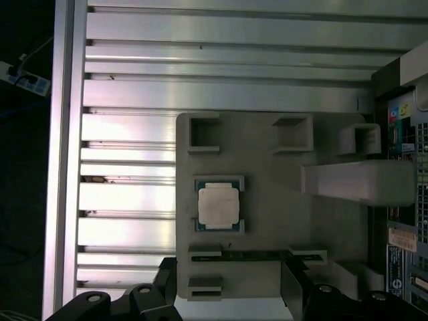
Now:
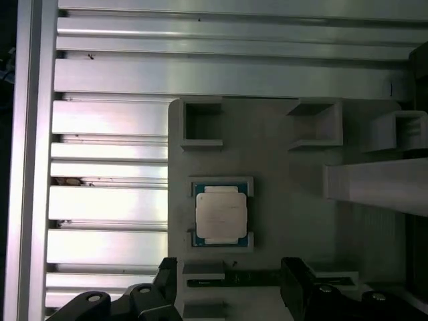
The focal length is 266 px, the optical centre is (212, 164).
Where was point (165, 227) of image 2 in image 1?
[173, 216]
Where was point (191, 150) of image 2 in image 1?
[195, 155]
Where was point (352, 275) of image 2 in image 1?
[321, 253]
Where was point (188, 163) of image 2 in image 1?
[192, 164]
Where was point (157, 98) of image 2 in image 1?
[166, 111]
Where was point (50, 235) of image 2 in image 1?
[80, 223]
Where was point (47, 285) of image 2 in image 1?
[78, 263]
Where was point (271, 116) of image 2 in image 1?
[258, 126]
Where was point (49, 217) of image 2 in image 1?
[79, 208]
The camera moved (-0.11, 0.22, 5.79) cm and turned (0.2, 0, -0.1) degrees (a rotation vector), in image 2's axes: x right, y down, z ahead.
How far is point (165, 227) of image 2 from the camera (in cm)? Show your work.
Same point in image 1: (173, 216)
Lens distortion: small
Without the rotation = (173, 216) rotated by (-0.2, 0, 0.1) degrees = (173, 217)
Shift in y = 217 - 227 = -10 px
Pixels from centre = 217 - 164 = 53 px
Depth = (focal length × move down - pixels from centre × move ahead) / shift = (266 × 0.22 - 53 × 5.79) / (-10) = (58.52 - 306.87) / (-10) = -248.35 / (-10) = 24.8 cm
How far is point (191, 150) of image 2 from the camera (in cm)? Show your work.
Same point in image 1: (195, 155)
Lens distortion: small
Without the rotation = (195, 155) rotated by (-0.2, 0, 0.1) degrees = (195, 156)
Shift in y = 156 - 150 = 6 px, too small to triangulate
Estimated depth ≈ 23.5 cm
